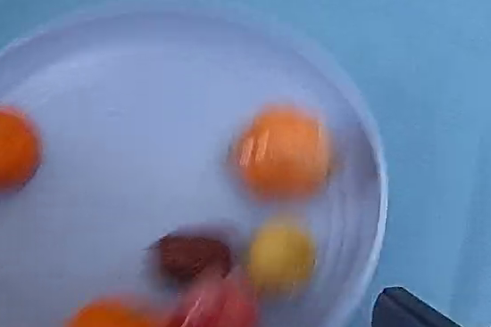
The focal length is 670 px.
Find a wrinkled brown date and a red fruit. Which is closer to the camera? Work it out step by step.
Wrinkled brown date: pixel (179, 255), depth ≈ 24.4 cm
Red fruit: pixel (214, 319), depth ≈ 22.1 cm
Depths: 22.1 < 24.4
Closer: red fruit
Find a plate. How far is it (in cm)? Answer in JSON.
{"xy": [140, 94], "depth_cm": 30.8}
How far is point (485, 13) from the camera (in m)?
0.318
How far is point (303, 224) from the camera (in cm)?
25.1
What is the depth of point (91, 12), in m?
0.317
